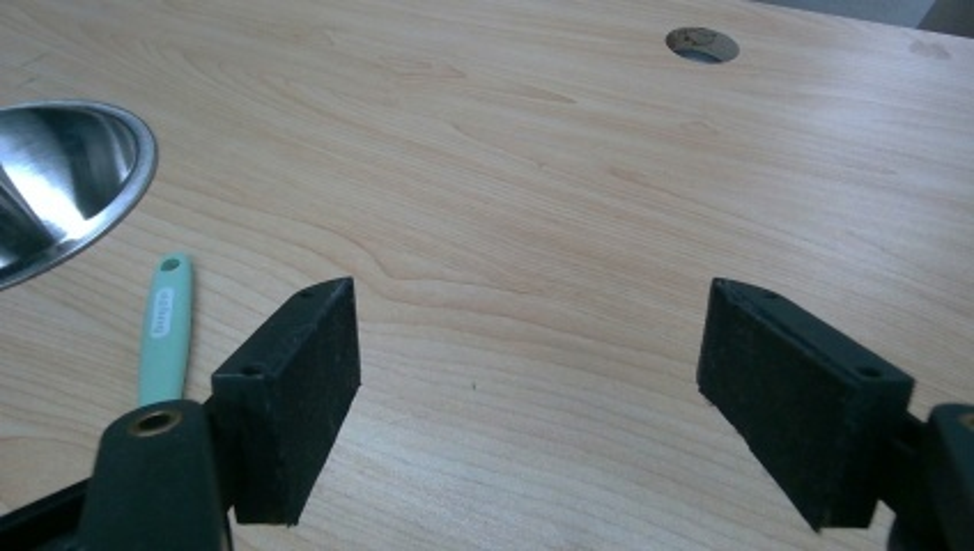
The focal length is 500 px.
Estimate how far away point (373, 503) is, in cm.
16.0
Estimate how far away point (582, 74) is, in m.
0.315
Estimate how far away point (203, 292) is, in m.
0.211
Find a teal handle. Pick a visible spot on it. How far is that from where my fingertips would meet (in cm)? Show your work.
Where the fingertips would meet: pixel (525, 304), depth ≈ 11.2 cm
Teal handle: pixel (166, 322), depth ≈ 19.3 cm
Forward = object depth - fingertip depth = 19.3 - 11.2 = 8.1 cm
Right of the fingertips ≈ -13.3 cm
Down from the fingertips ≈ 1.2 cm
Distance = sqrt(forward^2 + right^2 + down^2) = sqrt(8.1^2 + (-13.3)^2 + 1.2^2) = 15.6 cm
